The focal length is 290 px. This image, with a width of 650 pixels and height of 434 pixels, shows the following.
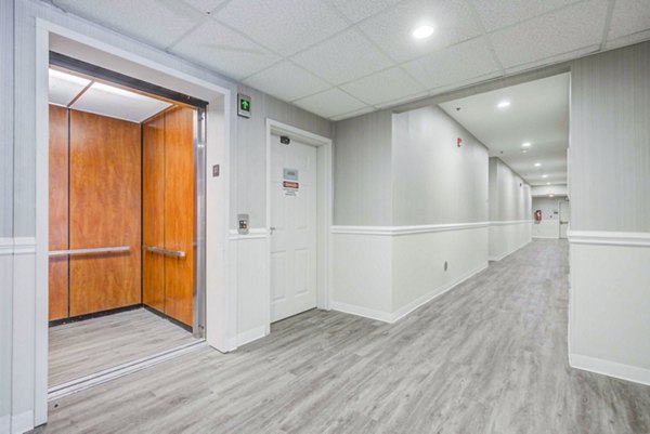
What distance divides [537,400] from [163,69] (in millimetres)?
3820

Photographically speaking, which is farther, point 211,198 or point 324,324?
point 324,324

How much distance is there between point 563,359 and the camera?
266 cm

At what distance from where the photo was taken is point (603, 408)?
1993mm

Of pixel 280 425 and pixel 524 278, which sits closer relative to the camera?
pixel 280 425

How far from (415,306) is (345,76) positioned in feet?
10.4

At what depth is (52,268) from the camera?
3555 mm

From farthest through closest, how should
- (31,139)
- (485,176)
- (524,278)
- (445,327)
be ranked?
(485,176), (524,278), (445,327), (31,139)

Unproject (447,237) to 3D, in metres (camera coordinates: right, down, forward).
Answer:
(2.17, 0.36, 5.14)

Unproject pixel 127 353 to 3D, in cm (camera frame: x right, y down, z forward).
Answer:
(-191, 132, 281)

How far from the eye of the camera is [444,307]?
419cm

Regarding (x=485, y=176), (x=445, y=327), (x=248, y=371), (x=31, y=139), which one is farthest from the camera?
(x=485, y=176)

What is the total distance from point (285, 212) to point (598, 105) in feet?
10.6

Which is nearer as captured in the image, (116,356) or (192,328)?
(116,356)

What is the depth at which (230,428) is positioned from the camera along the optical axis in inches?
71.0

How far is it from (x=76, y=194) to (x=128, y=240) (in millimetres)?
852

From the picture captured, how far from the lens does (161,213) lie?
3814 mm

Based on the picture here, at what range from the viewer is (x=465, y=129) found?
593cm

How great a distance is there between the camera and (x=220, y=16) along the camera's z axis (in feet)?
6.48

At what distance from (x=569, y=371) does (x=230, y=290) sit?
10.1 feet

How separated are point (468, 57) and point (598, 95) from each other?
3.74 ft

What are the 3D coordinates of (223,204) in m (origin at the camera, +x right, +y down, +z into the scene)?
(-1.00, -0.13, 2.87)

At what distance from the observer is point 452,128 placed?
538 centimetres
